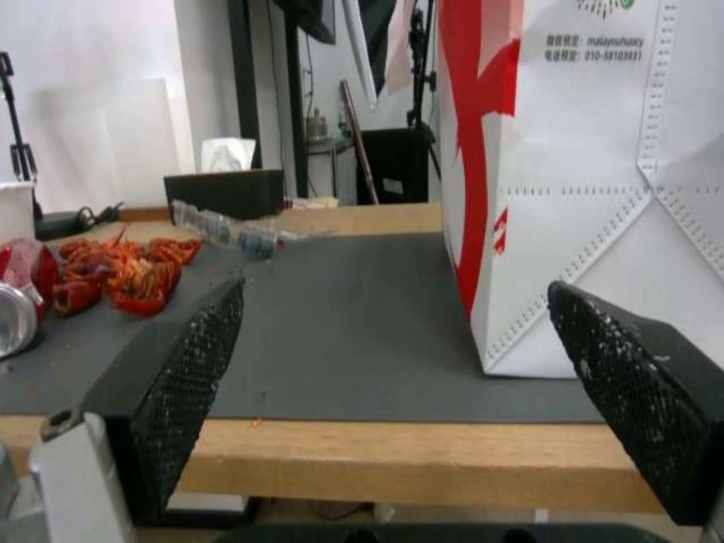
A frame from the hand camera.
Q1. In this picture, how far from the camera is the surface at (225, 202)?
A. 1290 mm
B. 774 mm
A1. B

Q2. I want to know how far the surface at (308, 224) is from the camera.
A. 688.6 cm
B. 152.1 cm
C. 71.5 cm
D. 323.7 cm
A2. C

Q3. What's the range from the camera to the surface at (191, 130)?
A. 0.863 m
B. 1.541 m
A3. A

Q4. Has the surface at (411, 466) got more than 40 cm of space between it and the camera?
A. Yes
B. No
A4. B

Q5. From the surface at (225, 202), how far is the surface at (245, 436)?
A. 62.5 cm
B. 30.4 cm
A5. A

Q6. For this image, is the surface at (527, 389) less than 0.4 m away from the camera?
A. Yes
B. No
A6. A

